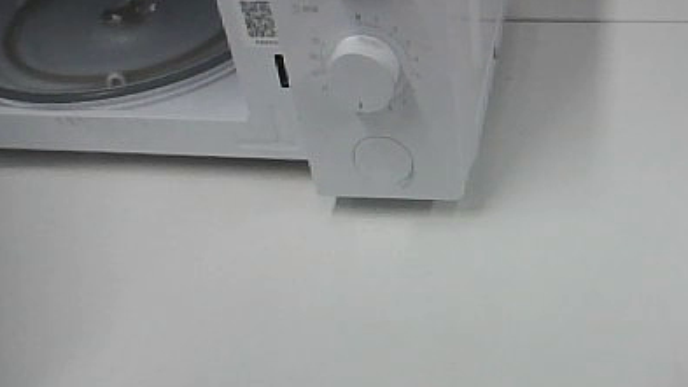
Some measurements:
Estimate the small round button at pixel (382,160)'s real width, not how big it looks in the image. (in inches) About 1.4 inches
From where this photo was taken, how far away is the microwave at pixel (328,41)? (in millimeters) About 458 millimeters
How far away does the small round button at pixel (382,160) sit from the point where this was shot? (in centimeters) About 51.1 centimeters
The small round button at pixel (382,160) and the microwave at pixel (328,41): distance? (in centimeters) About 7.9 centimeters
